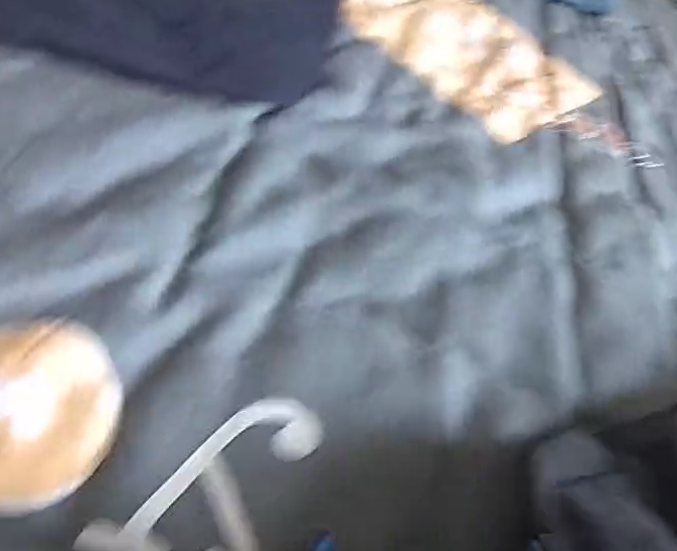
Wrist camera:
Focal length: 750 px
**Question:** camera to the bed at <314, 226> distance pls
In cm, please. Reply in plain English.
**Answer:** The camera is separated from the bed at <314, 226> by 29.3 cm.

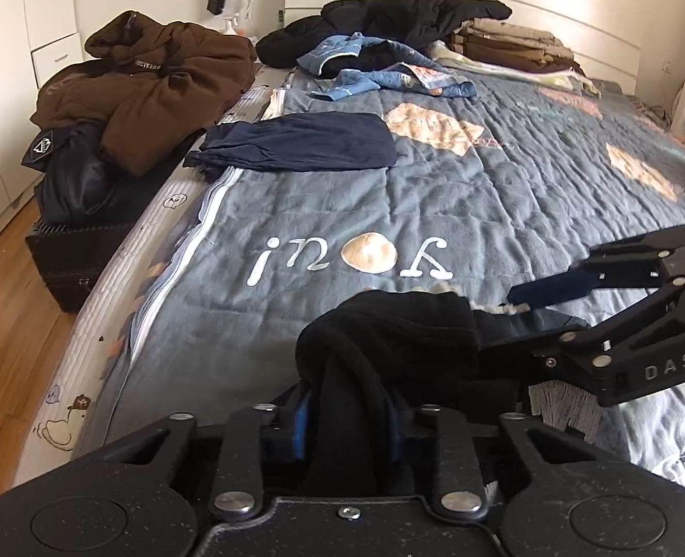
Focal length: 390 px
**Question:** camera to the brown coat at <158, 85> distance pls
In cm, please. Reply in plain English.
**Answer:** The camera is separated from the brown coat at <158, 85> by 69.8 cm.

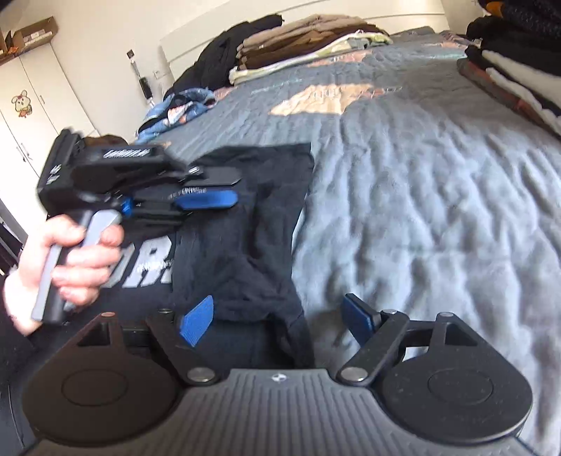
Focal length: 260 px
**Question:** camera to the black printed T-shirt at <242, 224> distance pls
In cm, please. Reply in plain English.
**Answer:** The camera is separated from the black printed T-shirt at <242, 224> by 23.8 cm.

